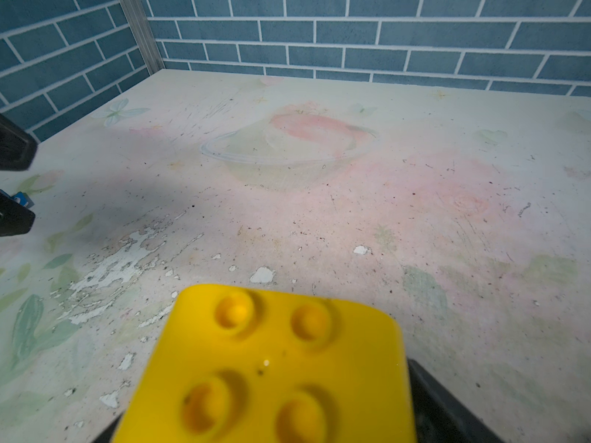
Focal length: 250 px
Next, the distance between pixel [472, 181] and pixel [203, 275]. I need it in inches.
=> About 13 in.
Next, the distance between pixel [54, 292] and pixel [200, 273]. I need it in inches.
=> About 6 in.
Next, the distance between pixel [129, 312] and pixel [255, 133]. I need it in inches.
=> About 12 in.
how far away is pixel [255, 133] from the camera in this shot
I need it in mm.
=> About 426 mm.
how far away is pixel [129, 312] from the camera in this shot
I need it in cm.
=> About 22 cm.
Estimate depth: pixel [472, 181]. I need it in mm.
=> About 318 mm.
